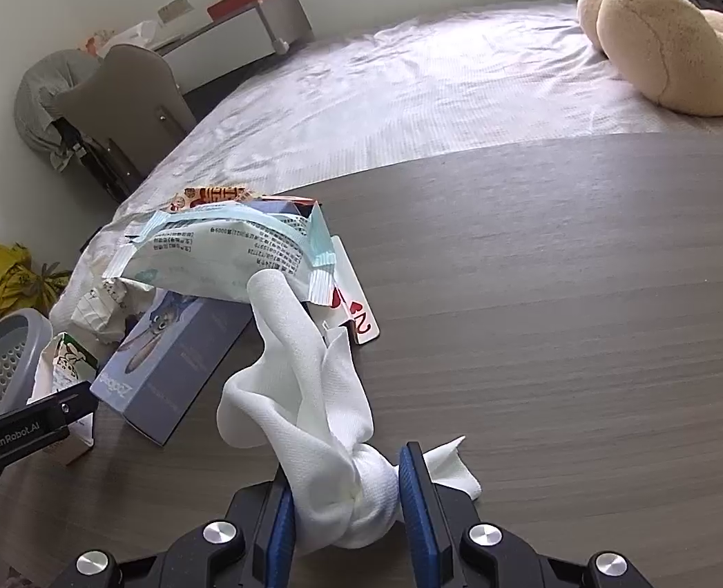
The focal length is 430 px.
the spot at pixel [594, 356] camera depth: 14.3 centimetres
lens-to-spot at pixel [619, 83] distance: 52.5 centimetres
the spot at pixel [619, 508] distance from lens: 10.2 centimetres
